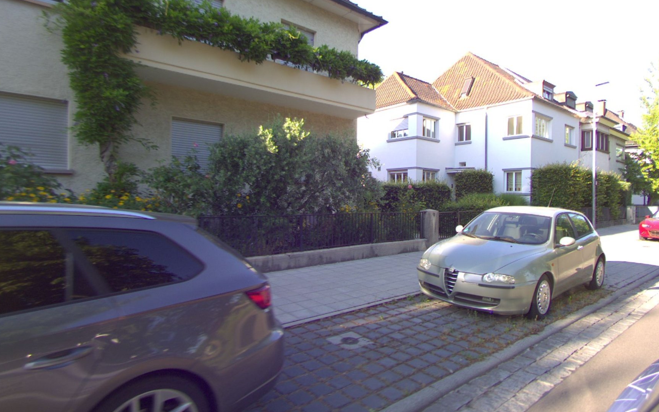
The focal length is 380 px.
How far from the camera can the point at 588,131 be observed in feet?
85.6

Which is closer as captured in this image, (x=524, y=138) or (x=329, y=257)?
(x=329, y=257)

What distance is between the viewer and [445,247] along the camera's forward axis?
5.49 meters

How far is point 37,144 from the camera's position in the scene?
7349 millimetres

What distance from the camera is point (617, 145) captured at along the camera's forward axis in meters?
31.1

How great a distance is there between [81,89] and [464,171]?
1915 cm

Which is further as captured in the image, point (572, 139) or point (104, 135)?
point (572, 139)

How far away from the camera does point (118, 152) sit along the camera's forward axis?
8222mm

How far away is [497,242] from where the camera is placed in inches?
212

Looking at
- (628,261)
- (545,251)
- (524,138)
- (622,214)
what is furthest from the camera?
(622,214)

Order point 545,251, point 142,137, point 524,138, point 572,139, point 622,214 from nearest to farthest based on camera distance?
point 545,251
point 142,137
point 524,138
point 622,214
point 572,139

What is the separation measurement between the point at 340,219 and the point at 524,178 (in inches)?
638

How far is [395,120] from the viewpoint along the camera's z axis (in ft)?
76.3

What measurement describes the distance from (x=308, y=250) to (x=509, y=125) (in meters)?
18.6

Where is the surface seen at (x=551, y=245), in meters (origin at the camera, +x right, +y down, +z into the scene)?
(3.07, 0.53, 5.17)

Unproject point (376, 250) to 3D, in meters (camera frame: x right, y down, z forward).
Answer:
(1.14, 1.03, 9.03)

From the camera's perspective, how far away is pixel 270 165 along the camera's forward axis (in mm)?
7851

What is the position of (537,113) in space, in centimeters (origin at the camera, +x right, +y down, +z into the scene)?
(1195, -506, 2128)

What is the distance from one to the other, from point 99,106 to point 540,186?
17891 millimetres

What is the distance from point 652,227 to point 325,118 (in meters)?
13.3

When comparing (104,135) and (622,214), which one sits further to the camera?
(622,214)

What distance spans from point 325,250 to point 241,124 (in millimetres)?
4177

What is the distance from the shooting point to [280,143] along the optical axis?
7.69 metres
